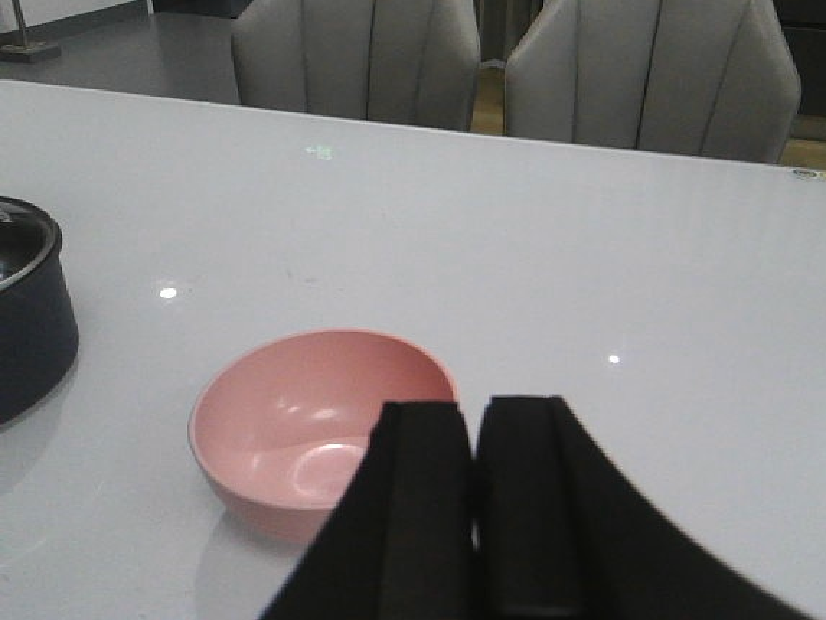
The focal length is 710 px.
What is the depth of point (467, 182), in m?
0.76
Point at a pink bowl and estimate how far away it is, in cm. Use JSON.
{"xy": [280, 427], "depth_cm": 40.7}
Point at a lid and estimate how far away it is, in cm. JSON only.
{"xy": [30, 235], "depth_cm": 48.4}
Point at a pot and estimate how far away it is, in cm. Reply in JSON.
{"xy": [39, 336], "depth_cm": 42.3}
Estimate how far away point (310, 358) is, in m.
0.41
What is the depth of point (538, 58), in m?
1.21
